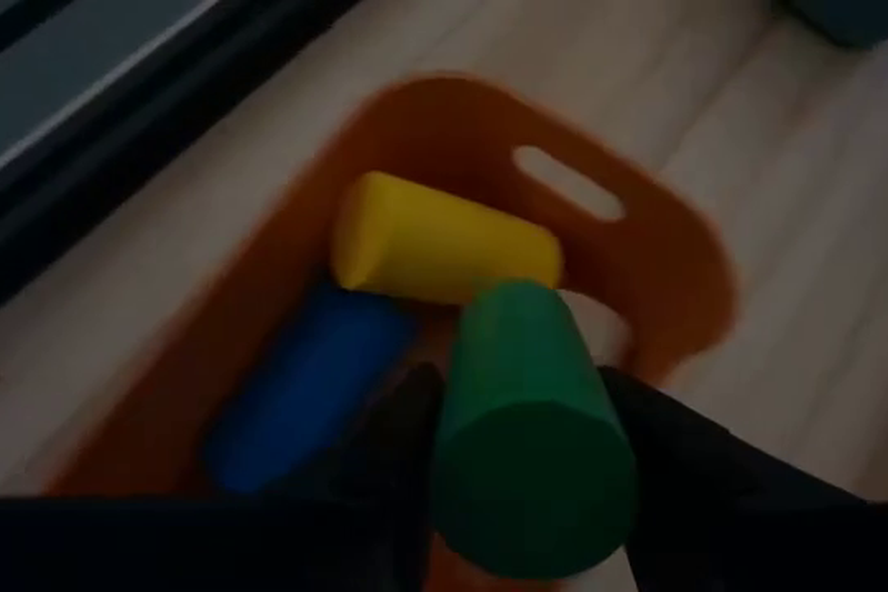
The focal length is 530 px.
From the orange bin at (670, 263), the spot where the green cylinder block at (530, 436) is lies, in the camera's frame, 4.3 centimeters left, 2.7 centimeters down and 6.8 centimeters back.
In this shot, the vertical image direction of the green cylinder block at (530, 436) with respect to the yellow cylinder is down.
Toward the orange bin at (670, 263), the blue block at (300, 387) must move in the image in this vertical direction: up.
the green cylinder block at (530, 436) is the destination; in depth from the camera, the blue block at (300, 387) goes closer
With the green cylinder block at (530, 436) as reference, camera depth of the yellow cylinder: farther.
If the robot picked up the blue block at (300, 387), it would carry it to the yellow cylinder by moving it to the right in the frame.
